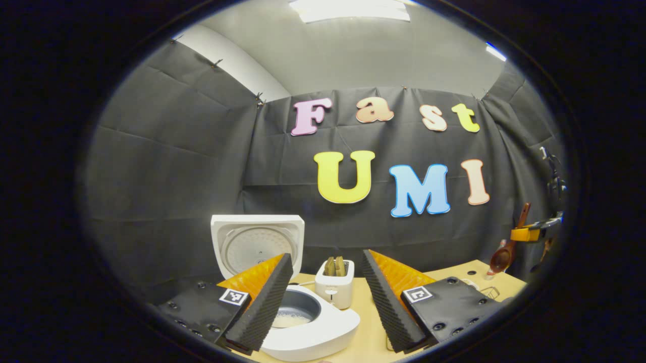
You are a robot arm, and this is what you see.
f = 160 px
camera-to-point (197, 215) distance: 71.4 cm
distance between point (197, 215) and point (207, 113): 73.7 cm
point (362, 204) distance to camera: 88.5 cm
